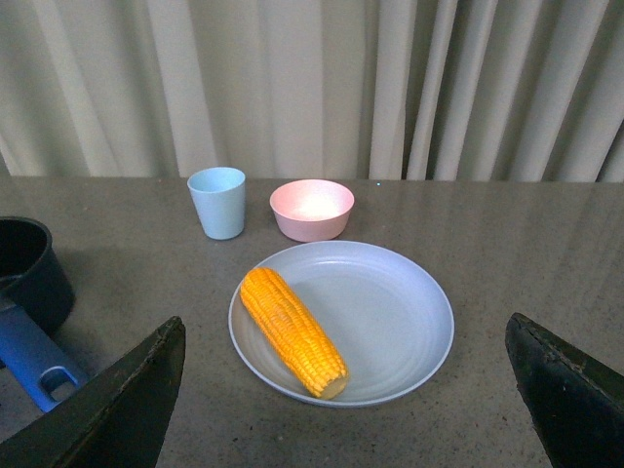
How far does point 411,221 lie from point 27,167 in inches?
28.20

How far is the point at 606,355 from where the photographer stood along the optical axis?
38.1 cm

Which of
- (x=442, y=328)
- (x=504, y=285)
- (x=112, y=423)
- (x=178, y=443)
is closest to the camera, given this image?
(x=112, y=423)

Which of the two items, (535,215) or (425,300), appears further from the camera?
(535,215)

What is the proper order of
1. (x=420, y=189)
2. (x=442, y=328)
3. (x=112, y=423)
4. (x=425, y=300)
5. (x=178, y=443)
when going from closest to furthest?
(x=112, y=423)
(x=178, y=443)
(x=442, y=328)
(x=425, y=300)
(x=420, y=189)

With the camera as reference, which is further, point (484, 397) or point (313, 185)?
point (313, 185)

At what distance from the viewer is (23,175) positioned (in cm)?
73.7

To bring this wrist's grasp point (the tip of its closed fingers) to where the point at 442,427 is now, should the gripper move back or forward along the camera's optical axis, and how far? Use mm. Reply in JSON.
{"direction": "forward", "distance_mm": 219}

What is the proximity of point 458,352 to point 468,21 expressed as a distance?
46.7cm

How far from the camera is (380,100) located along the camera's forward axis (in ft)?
2.058

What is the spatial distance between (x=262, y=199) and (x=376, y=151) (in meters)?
0.217

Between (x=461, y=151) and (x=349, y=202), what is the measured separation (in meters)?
0.275

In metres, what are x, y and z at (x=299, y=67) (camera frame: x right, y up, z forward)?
(-0.019, 0.260, 0.590)

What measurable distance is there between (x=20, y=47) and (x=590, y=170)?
3.248 ft

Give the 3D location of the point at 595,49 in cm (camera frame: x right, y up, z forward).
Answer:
(43.4, 29.0, 59.0)

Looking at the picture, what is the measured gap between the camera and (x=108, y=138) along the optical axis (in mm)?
688

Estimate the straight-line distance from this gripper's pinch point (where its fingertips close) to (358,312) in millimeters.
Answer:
331

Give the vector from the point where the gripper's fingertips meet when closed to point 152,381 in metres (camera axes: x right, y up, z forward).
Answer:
(-0.042, -0.008, -0.019)

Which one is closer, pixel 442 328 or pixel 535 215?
pixel 442 328

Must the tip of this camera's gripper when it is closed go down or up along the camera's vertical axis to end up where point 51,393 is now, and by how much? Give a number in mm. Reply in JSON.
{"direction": "down", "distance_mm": 83}

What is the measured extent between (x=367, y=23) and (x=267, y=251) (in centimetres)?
37.7

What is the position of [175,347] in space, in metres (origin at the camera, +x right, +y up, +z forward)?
(-0.033, -0.026, 0.092)

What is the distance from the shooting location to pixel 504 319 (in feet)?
1.381

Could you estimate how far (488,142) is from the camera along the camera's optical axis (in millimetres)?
677

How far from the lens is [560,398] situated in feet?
0.263

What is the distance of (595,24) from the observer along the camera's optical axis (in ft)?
1.791

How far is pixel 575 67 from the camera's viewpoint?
58.1 centimetres
